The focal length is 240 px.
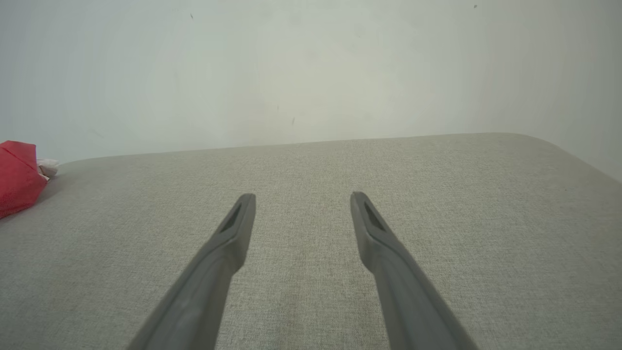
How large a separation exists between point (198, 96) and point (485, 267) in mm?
654

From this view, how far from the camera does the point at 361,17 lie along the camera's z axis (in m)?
0.468

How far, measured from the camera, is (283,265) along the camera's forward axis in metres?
0.206

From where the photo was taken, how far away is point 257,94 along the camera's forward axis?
56.6cm

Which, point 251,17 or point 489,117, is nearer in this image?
point 251,17

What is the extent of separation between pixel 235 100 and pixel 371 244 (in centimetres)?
59.5

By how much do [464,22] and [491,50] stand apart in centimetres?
8.2

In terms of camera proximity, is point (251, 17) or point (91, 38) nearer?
point (251, 17)

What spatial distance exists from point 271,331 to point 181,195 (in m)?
0.225

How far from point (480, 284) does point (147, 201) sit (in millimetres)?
374

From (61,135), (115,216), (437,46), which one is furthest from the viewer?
(61,135)

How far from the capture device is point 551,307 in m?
0.157

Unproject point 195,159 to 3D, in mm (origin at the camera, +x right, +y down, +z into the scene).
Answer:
(-213, -62, 422)

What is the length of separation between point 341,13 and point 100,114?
2.250ft

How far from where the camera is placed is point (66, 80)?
59.0cm

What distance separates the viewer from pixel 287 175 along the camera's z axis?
0.328 m

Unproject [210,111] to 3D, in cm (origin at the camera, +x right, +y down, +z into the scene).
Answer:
(-26.4, -21.2, 59.9)

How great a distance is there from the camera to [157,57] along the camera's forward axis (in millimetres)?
544

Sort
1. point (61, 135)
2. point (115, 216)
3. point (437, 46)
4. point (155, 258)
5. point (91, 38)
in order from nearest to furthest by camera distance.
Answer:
point (155, 258), point (115, 216), point (437, 46), point (91, 38), point (61, 135)

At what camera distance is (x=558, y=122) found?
0.521 m

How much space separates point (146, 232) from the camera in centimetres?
25.7

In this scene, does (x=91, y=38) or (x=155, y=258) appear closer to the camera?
(x=155, y=258)

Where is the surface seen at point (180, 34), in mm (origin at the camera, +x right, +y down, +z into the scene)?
(-299, -358, 516)
